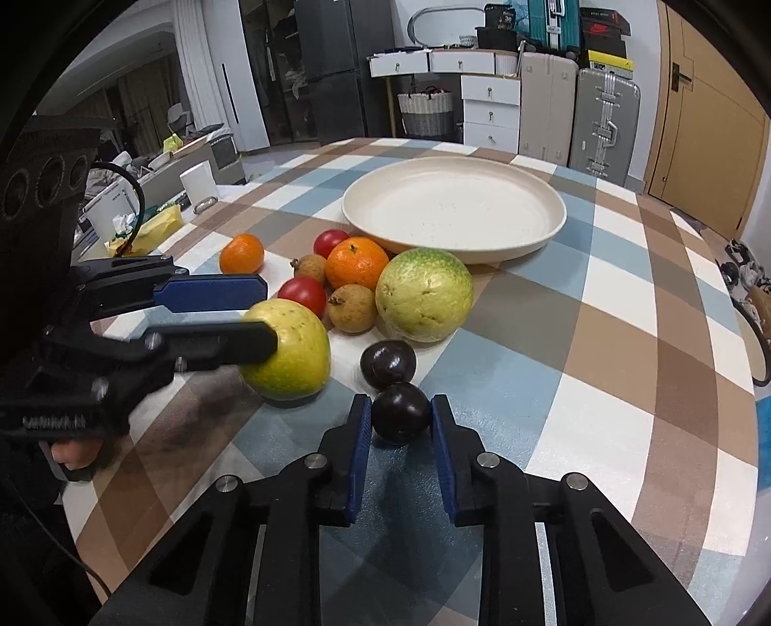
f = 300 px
From the camera's view, which side of the speckled green fruit at (424, 294) should you push, right or left, to slide it toward the red fruit at (301, 290)?
A. left B. right
Answer: B
To pass between the red fruit at (301, 290) and the speckled green fruit at (424, 294) without going around either, which side of the red fruit at (301, 290) should the fingers skim past, right or left?
A. right B. left
Answer: A
